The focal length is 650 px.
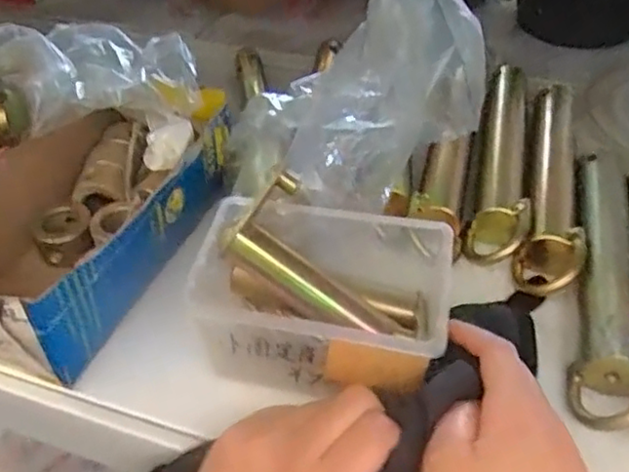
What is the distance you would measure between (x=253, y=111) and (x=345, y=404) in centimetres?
21.1

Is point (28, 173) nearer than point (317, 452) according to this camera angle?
No

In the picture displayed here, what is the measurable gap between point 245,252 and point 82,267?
85mm

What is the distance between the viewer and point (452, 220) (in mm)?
419

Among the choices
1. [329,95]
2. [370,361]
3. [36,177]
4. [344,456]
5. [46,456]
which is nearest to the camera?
[344,456]

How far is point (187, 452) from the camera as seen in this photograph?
323 millimetres

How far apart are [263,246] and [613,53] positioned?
42.1cm

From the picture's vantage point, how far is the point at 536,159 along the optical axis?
1.500 ft

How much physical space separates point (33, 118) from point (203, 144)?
111 mm

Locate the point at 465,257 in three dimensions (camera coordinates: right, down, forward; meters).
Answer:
(0.096, 0.014, 0.417)

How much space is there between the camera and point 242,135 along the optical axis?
1.408 feet

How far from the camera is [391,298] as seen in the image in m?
0.362

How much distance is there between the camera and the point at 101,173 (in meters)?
0.434

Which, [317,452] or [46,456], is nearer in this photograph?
[317,452]

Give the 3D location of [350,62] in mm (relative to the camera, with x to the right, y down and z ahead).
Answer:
(22, -106, 398)

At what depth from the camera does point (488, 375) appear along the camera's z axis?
0.964 feet

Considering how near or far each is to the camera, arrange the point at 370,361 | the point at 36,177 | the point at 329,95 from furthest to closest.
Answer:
the point at 36,177 > the point at 329,95 > the point at 370,361

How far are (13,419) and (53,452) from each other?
2.58 inches

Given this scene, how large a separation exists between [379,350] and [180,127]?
20.0 centimetres

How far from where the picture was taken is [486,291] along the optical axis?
15.47 inches

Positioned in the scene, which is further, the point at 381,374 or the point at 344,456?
the point at 381,374

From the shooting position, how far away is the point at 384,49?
39.5 centimetres

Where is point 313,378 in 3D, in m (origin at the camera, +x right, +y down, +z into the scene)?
(-0.001, 0.072, 0.329)
